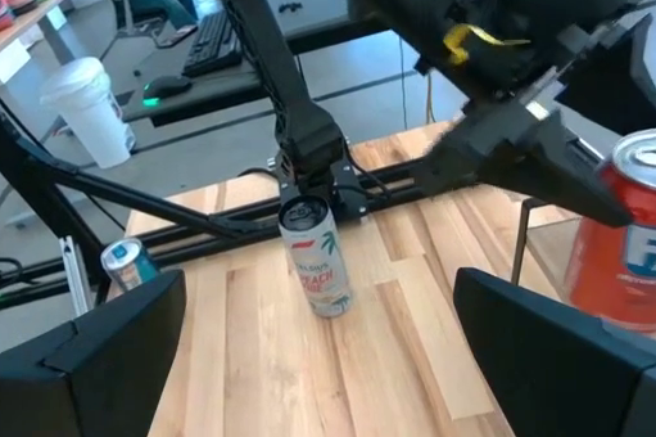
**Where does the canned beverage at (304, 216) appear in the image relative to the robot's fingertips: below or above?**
The canned beverage at (304, 216) appears above the robot's fingertips in the image.

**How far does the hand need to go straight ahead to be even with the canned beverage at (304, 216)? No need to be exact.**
The approach-axis offset between the TCP and the canned beverage at (304, 216) is 0.30 meters.

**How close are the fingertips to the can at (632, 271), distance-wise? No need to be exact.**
The gap between the jaw tips and the can at (632, 271) is about 0.23 meters.

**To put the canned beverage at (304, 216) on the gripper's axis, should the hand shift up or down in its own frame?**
For pointing at the canned beverage at (304, 216), the required vertical shift in the gripper's frame is down.

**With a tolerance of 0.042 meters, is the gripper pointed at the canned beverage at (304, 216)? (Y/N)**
N.

